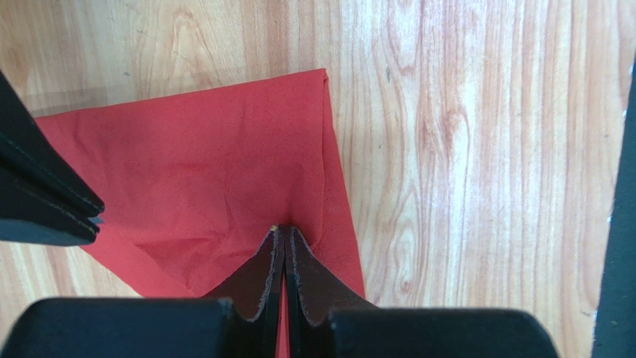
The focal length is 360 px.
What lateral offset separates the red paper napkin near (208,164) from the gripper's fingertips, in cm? 3.4 centimeters left
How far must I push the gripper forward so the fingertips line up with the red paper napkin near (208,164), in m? 0.031 meters
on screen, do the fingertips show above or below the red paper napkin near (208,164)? below
